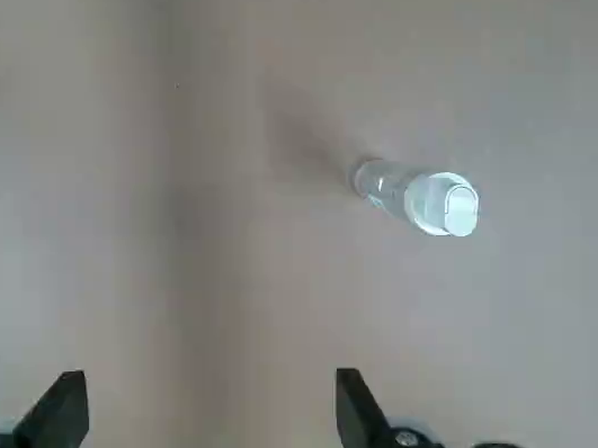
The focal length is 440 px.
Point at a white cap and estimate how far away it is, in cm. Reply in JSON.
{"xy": [452, 202], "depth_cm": 37.5}
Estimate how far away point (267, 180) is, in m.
0.628
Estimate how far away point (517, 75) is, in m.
0.592
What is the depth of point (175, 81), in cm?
60.5
